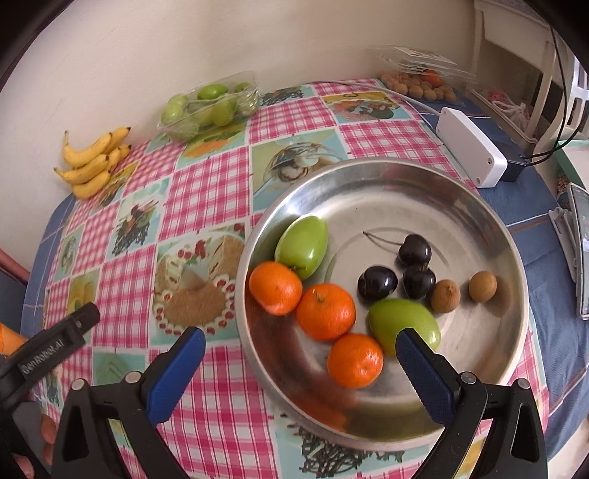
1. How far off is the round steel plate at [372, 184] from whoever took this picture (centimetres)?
20.9 cm
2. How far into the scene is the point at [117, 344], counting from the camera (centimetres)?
18.7 cm
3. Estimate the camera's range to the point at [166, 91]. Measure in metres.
0.362 m
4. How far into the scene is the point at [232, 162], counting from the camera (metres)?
0.290 m
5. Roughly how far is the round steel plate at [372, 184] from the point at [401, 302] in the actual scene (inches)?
4.7 in
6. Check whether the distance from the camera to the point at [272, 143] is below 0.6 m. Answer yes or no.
yes
